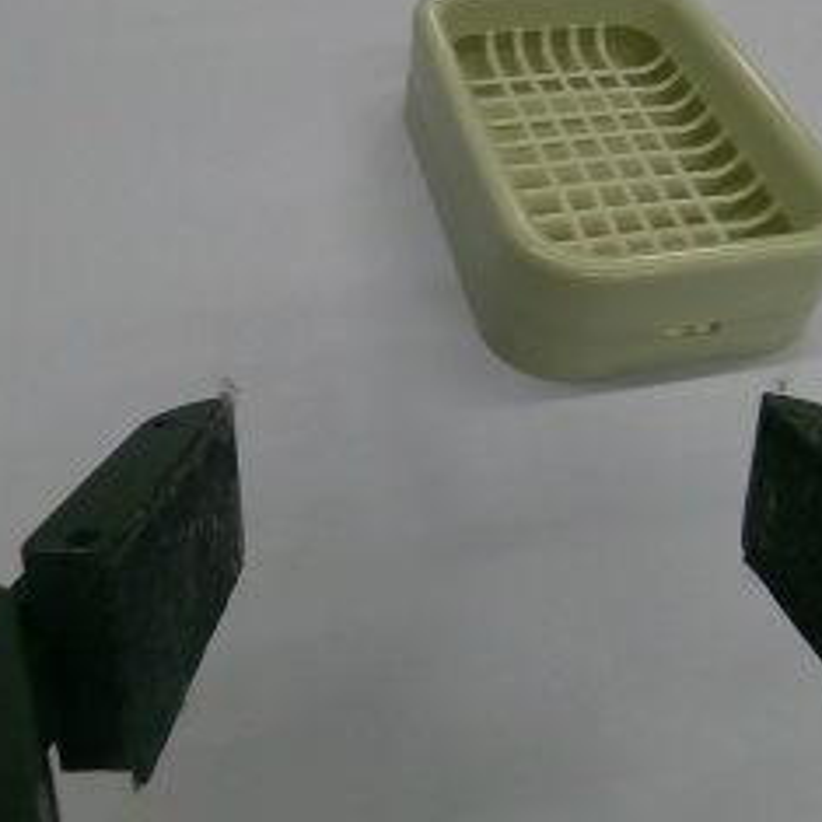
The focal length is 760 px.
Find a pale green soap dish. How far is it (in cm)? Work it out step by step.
Position in the image: (648, 204)
Edge pixels: (437, 194), (806, 136)
Size in pixels = √((806 - 437)² + (194 - 136)²) = 374 px
True size ≈ 9.0 cm
Depth = focal length × true size / size in pixels = 760 × 9.0 / 374 = 18.3 cm
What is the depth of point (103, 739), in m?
0.069
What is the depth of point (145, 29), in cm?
25.5
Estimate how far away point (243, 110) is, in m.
0.232
